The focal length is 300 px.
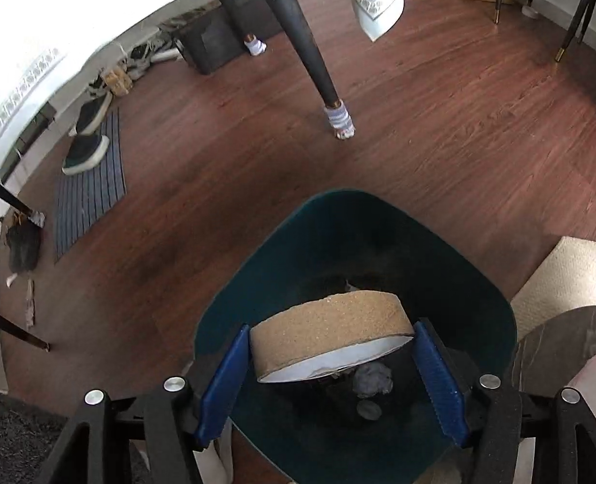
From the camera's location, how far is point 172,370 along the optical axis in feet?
1.738

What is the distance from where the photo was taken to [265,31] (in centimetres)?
84.4

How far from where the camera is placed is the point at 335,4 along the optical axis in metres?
0.947

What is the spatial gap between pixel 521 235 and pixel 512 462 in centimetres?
57.3

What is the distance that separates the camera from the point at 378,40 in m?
0.773

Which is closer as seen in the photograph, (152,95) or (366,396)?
(366,396)

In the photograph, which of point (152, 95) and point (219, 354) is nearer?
point (219, 354)

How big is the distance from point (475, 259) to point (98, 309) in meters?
0.873

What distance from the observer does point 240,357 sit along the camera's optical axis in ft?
0.345

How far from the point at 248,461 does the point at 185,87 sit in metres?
1.091

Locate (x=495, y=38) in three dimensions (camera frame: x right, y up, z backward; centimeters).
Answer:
(67.2, 73.7, -69.1)

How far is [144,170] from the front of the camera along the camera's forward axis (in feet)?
2.518

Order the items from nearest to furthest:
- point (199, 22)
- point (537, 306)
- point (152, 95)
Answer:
point (537, 306), point (199, 22), point (152, 95)

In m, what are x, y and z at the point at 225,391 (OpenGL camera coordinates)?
(-0.025, -0.048, -0.086)

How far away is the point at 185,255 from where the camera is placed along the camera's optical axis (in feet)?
2.030

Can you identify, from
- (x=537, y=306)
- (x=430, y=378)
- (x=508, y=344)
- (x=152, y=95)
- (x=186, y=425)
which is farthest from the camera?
(x=152, y=95)

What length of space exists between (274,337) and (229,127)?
0.743 meters

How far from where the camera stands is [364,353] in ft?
0.399

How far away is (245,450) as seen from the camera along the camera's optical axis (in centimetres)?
43.9

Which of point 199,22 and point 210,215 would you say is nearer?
point 210,215

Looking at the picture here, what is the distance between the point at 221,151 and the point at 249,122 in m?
0.106

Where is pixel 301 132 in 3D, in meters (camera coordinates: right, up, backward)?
(0.005, 0.258, -0.670)

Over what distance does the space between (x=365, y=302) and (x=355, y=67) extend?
82.5 centimetres
